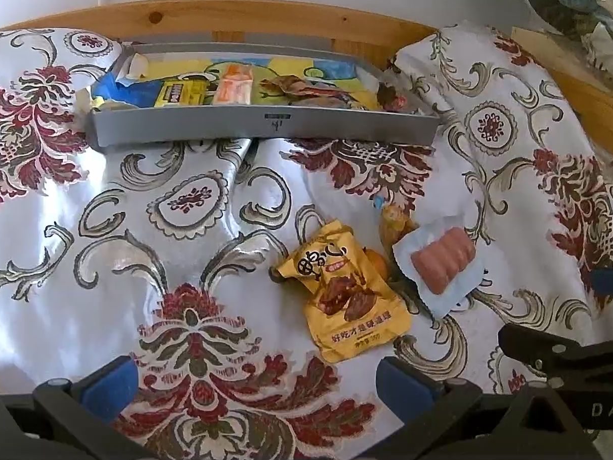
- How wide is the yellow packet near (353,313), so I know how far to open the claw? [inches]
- 2.3 inches
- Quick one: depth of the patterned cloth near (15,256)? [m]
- 0.226 meters
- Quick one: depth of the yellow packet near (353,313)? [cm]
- 23.7 centimeters
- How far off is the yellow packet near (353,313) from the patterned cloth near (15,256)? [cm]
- 23.9 centimeters
